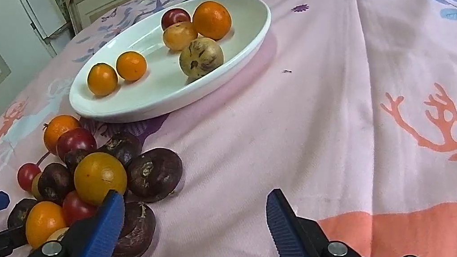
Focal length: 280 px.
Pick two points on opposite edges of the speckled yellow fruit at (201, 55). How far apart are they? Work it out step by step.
Real size: about 4.2 cm
Edge pixels: (181, 68), (219, 46)
Apparent size = sqrt((219 - 181)^2 + (68 - 46)^2) = 44 px
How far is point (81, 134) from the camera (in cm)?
23.9
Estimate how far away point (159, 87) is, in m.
0.292
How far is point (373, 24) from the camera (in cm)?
24.2
